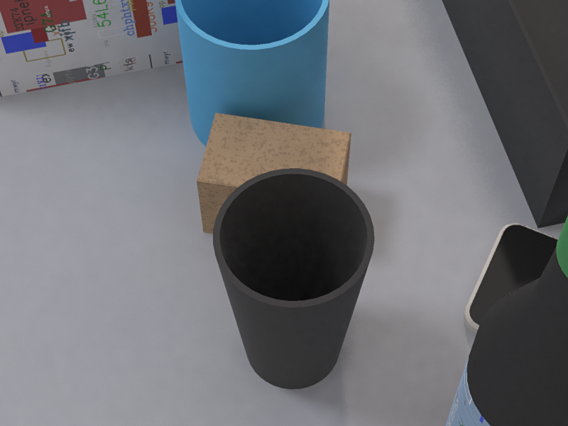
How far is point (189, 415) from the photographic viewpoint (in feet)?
1.796

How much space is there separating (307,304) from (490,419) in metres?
0.088

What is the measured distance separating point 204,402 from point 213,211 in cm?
10.1

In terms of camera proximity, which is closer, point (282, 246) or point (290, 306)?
point (290, 306)

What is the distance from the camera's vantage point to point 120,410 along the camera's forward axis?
0.549 m

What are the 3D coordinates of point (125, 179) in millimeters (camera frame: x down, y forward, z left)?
(-19, 623, 91)

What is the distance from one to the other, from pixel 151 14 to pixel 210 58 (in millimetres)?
86

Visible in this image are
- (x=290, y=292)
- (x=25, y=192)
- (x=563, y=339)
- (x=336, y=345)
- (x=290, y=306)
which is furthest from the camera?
(x=25, y=192)

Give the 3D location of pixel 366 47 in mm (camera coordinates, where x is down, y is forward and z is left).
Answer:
(-102, 674, -51)

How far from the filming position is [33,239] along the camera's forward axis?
602 mm

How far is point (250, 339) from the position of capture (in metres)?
0.512

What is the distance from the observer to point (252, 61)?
549 millimetres

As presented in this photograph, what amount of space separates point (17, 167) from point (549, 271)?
0.363 meters

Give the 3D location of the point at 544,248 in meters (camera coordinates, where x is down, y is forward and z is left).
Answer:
(0.019, 0.588, -0.140)

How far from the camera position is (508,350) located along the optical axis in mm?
394

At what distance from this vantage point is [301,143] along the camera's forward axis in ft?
1.872

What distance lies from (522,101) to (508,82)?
2.1 centimetres

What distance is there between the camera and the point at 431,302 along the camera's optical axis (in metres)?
0.581

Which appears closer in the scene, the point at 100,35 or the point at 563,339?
the point at 563,339

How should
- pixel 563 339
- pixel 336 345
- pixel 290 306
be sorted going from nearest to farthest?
pixel 563 339 < pixel 290 306 < pixel 336 345

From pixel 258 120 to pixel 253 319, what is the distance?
0.451ft

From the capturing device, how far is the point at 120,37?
0.635m

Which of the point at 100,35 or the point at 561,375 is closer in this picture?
the point at 561,375
